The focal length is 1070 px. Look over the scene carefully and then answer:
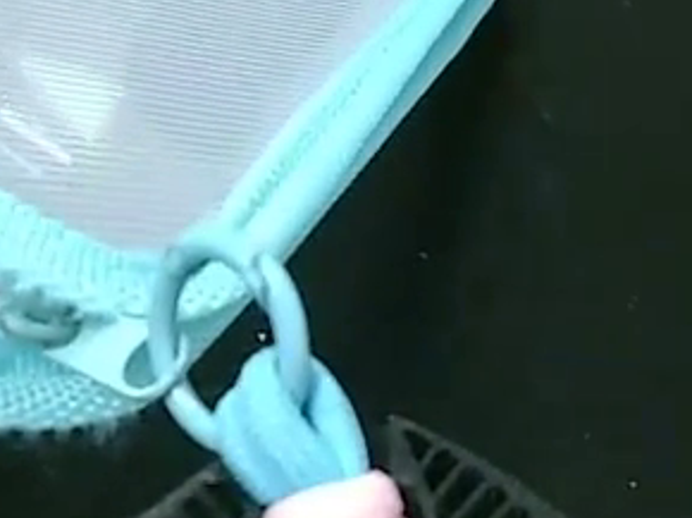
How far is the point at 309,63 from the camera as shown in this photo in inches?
11.34

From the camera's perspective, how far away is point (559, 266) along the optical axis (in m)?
0.246

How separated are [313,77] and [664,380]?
120 mm

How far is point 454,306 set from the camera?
23.6cm

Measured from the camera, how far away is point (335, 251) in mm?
245

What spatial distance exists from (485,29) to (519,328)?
0.097m

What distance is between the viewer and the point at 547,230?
25.1cm

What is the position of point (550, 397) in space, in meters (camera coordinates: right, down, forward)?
(0.043, 0.029, 0.225)

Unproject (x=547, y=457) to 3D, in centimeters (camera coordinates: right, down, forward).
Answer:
(4.1, 4.1, 21.7)

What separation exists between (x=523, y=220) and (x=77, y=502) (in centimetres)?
11.6

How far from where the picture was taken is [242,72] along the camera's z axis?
286mm

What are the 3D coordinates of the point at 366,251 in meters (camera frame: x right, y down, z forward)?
(0.005, -0.002, 0.245)

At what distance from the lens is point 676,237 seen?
0.833 ft

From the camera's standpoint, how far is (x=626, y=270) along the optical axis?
0.246 metres

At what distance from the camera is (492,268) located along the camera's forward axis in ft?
0.799

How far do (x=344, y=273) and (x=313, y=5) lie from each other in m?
0.094

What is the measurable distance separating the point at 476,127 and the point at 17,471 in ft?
0.438
